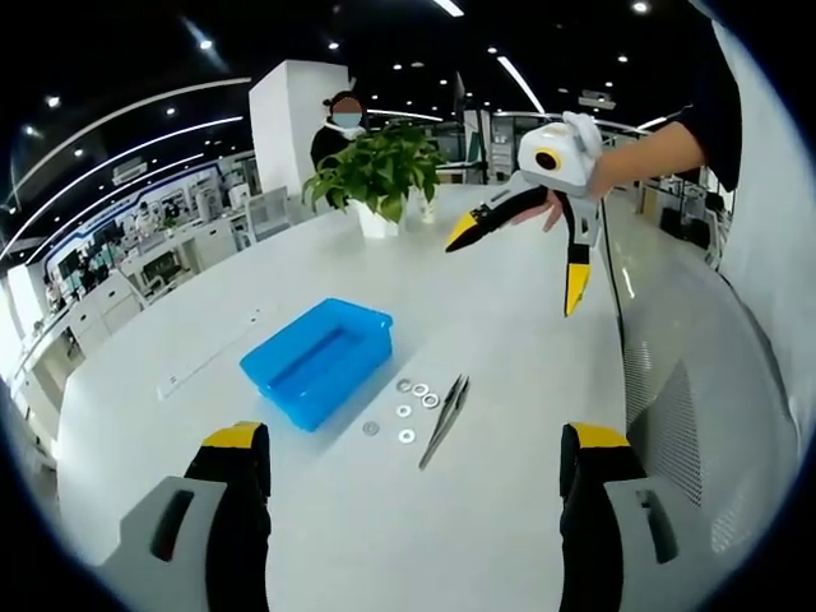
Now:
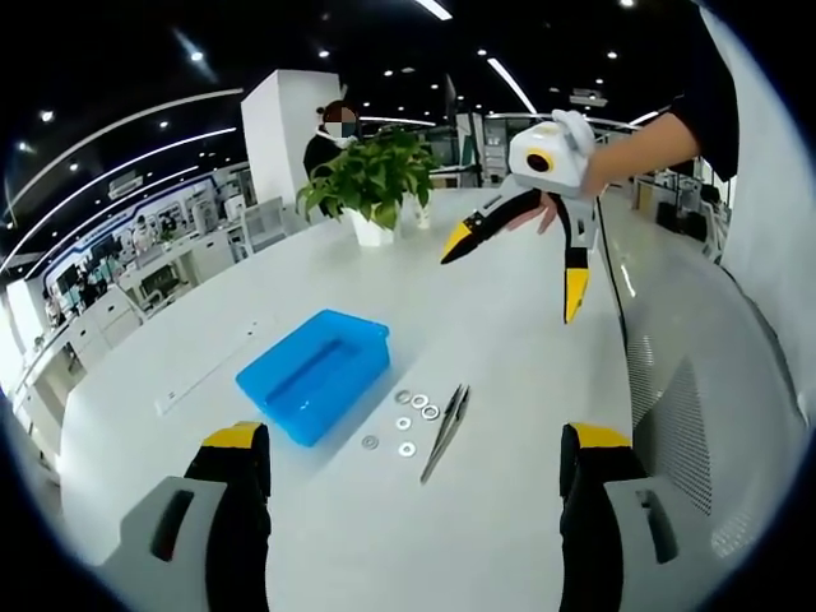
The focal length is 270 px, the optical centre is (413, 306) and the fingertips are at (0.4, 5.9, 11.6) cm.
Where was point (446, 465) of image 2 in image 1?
[444, 452]
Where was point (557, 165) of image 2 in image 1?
[565, 164]
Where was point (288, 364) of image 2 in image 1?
[292, 350]
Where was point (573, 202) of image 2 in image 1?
[578, 200]
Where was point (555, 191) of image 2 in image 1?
[561, 190]
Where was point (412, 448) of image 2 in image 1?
[412, 435]
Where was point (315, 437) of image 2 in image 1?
[317, 423]
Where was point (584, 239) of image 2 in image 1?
[587, 236]
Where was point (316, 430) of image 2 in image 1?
[318, 415]
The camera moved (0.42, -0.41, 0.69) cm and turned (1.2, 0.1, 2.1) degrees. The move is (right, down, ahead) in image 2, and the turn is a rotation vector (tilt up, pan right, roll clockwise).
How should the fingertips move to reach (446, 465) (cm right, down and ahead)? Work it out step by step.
Match in image 1: (444, 452)
Lens distortion: too large to triangulate
Estimated depth ≈ 20.9 cm
Right of the camera ≈ 3.0 cm
Down from the camera ≈ 14.2 cm
From the fingertips = (right, down, depth) − fingertips = (3.0, 14.2, 20.9) − (0.4, 5.9, 11.6) = (2.6, 8.3, 9.3) cm
Between the fingers? no
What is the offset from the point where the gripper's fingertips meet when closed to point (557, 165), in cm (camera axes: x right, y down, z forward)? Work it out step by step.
Match in image 1: (565, 164)
Lens distortion: too large to triangulate
Estimated depth ≈ 19.1 cm
Right of the camera ≈ 12.9 cm
Down from the camera ≈ -12.6 cm
From the fingertips = (right, down, depth) − fingertips = (12.9, -12.6, 19.1) − (0.4, 5.9, 11.6) = (12.5, -18.5, 7.5) cm
Between the fingers? no
